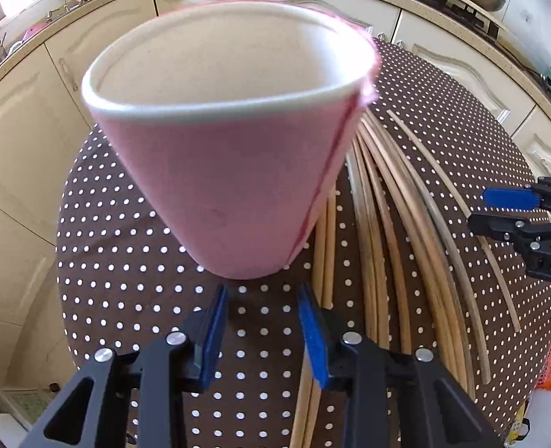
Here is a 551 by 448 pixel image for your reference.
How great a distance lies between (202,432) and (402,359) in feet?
0.524

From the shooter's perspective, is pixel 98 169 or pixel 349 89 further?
pixel 98 169

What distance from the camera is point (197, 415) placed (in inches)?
5.30

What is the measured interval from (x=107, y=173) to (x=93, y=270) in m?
0.106

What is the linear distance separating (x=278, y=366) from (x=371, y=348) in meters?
0.109

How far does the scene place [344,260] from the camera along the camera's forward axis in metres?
0.190

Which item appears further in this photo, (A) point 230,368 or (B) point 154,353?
(A) point 230,368

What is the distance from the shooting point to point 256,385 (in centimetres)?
14.9

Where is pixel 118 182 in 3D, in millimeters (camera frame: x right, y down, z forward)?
(-157, -43, 210)

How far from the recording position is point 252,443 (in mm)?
128

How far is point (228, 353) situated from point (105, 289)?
0.116 meters

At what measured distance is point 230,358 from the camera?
15.6cm

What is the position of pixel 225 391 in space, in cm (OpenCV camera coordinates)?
(-3.4, 12.0, 14.5)

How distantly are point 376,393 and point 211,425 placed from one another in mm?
150

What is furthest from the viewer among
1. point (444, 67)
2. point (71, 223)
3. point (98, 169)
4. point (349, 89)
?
point (444, 67)

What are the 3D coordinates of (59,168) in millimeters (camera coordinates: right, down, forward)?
(-714, -195, 573)

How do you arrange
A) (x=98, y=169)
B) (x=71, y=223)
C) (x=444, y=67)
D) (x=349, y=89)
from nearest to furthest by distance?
(x=349, y=89)
(x=71, y=223)
(x=98, y=169)
(x=444, y=67)

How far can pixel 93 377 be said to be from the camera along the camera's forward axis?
4.8cm

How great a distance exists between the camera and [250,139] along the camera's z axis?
54 mm

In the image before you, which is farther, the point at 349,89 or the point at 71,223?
the point at 71,223

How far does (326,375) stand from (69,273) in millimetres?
232

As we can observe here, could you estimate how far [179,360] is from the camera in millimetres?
67

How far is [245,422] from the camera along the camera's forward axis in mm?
136
